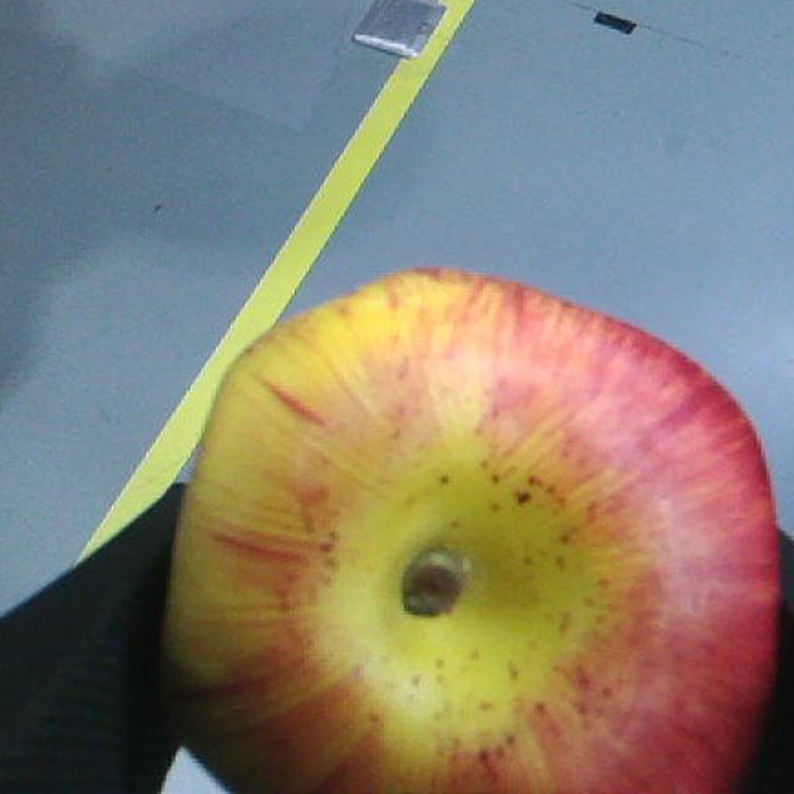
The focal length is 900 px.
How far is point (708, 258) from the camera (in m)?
1.170
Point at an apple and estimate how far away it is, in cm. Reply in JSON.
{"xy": [469, 547], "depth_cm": 9.0}
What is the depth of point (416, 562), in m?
0.089
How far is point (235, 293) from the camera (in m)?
1.240
